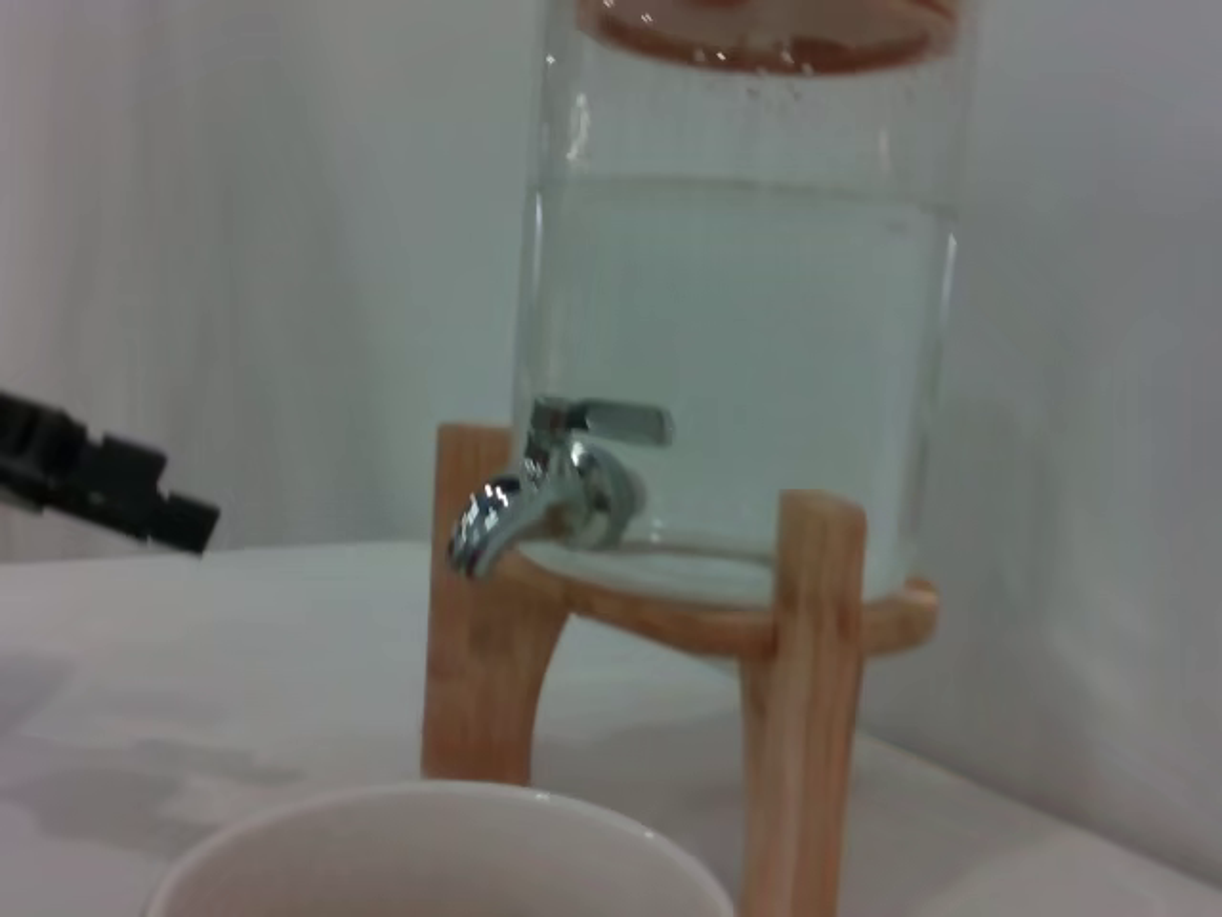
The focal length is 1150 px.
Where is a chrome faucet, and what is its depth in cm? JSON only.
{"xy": [569, 495], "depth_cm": 36.4}
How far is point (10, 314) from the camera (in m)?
1.65
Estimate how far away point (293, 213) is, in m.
1.00
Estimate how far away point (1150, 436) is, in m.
0.46
